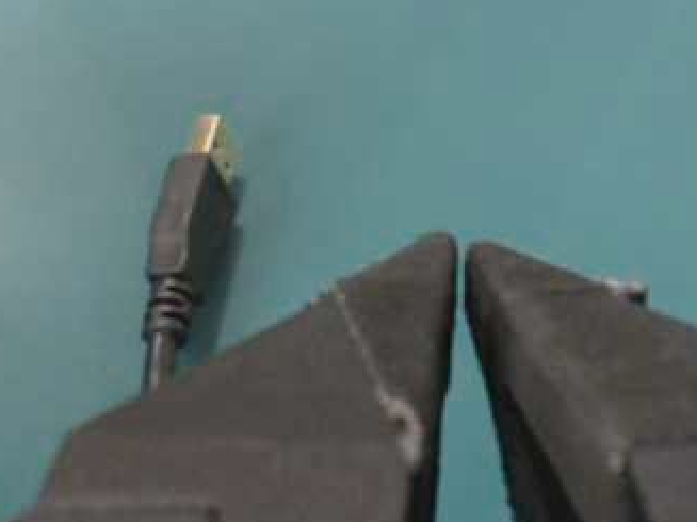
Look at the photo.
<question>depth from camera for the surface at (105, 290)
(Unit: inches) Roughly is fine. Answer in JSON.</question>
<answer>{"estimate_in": 10}</answer>
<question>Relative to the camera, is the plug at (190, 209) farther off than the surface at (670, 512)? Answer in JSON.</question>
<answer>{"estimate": true}</answer>
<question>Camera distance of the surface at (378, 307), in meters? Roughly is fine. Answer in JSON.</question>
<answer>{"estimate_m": 0.11}</answer>
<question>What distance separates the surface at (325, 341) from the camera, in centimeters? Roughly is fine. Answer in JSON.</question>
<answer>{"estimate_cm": 10}</answer>
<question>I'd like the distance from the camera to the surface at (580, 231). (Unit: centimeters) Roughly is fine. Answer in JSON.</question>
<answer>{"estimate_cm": 29}</answer>
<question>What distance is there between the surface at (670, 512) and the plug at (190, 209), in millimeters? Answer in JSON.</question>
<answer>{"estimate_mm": 193}</answer>
